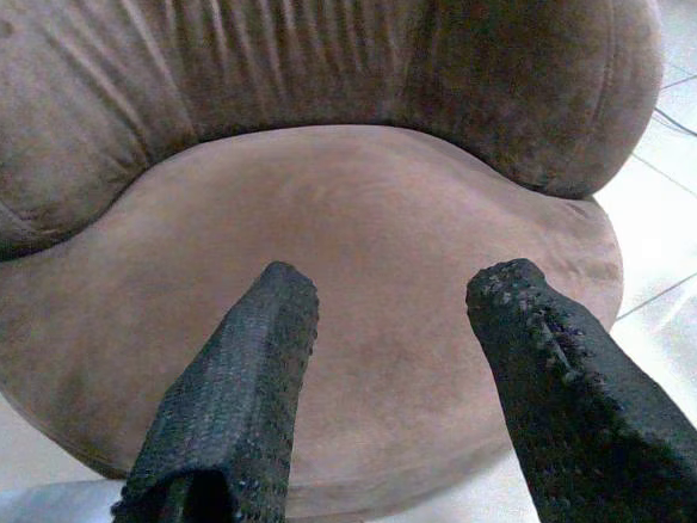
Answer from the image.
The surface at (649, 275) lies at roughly 107.9 cm from the camera.
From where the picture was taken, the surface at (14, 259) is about 59.2 cm away.
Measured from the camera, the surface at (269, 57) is 68.8 cm away.
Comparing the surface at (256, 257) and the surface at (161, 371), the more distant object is the surface at (256, 257).
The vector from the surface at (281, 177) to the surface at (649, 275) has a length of 90.5 cm.
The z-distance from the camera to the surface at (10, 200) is 53.1 cm.
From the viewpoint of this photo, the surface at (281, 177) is 64.9 cm away.
